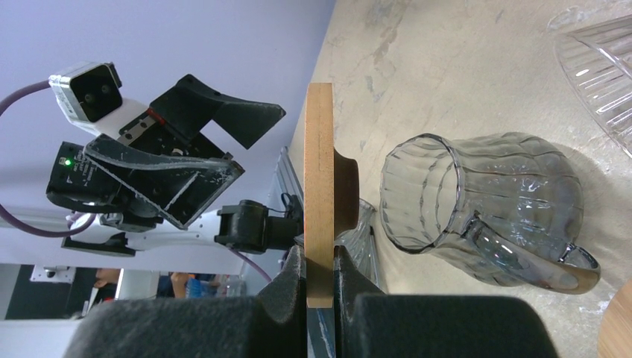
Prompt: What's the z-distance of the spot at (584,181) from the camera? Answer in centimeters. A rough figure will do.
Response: 19

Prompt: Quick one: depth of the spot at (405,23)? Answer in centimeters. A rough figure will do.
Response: 40

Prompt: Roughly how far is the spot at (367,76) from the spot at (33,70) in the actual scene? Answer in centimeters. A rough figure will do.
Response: 63

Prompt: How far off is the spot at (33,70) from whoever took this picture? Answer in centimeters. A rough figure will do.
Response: 61

